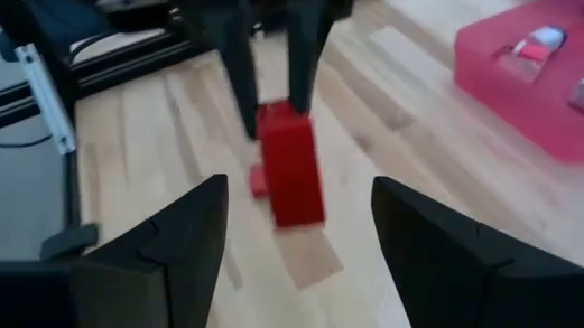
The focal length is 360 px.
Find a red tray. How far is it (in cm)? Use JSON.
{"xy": [558, 72], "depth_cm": 45.3}
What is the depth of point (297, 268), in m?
0.34
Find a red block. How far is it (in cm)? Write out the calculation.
Pixel: (289, 165)
Edge pixels: (280, 101), (300, 225)
Span in the image = √((300 - 280)² + (225 - 101)²) = 126 px
Actual span ≈ 5.4 cm
Distance = focal length · actual span / span in the image = 360 · 5.4 / 126 = 15.4 cm
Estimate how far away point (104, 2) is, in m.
0.18
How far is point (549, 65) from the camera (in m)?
0.46
